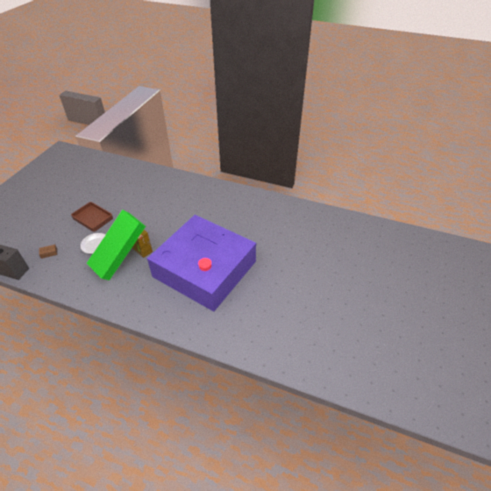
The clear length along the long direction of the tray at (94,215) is 10.1 centimetres.
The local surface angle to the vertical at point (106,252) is 54°.
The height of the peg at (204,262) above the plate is 1.3 centimetres.
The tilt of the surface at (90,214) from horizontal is 0°.
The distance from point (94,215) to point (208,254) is 44.7 centimetres.
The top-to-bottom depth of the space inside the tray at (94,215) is 1.3 centimetres.
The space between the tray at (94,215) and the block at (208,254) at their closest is 25.8 centimetres.
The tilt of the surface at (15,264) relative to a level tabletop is 90°.
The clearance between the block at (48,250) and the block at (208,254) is 29.2 centimetres.
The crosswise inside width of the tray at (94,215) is 7.3 centimetres.
